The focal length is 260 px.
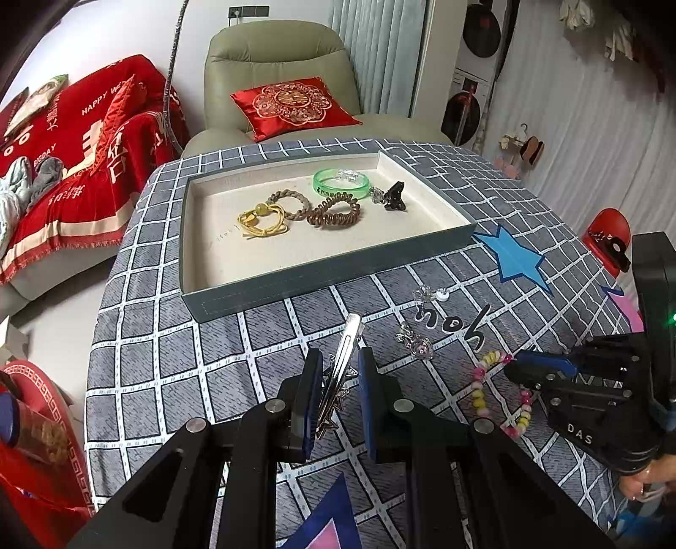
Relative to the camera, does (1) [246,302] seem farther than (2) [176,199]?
No

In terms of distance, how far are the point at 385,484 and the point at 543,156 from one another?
2.470m

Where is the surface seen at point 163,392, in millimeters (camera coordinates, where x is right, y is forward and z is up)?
(-126, 143, -73)

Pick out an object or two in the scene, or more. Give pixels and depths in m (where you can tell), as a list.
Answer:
- bracelet (482, 389)
- red blanket (85, 161)
- grey tray (330, 275): 0.207 m
- green bangle (341, 184)
- silver hair clip (349, 342): 0.125 m
- green armchair (279, 51)

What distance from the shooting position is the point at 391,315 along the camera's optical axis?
0.204 m

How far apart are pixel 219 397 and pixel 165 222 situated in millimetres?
237

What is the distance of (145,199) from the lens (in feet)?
0.953

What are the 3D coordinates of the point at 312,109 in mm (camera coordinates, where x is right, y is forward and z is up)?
(-110, 810, 677)

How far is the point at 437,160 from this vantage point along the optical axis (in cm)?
47.0

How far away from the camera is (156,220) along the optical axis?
26.2 cm

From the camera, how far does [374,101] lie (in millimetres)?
1120

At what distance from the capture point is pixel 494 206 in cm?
36.2

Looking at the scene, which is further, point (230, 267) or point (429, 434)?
point (230, 267)

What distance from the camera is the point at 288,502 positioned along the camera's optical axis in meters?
0.109

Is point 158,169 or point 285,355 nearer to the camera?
point 285,355

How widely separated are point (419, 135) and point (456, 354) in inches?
36.53

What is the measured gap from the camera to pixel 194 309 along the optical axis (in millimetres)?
168

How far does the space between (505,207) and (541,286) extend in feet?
0.565
